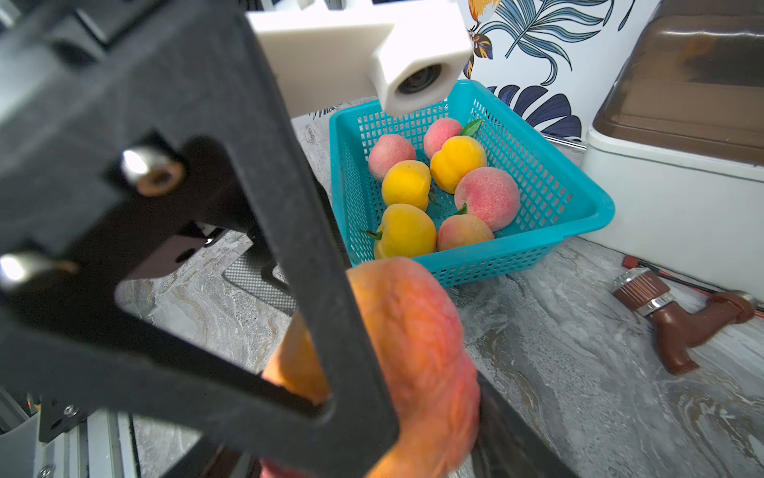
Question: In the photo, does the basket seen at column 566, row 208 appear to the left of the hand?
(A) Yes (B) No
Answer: B

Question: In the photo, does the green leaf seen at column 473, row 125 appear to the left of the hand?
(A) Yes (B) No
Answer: B

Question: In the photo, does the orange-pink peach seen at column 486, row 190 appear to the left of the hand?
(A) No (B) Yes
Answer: A

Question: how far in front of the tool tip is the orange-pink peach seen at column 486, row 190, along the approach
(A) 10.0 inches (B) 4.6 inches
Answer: A

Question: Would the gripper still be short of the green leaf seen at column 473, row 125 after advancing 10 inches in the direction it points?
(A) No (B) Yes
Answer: B

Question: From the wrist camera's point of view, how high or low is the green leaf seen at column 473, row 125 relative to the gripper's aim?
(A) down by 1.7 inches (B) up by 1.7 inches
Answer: B

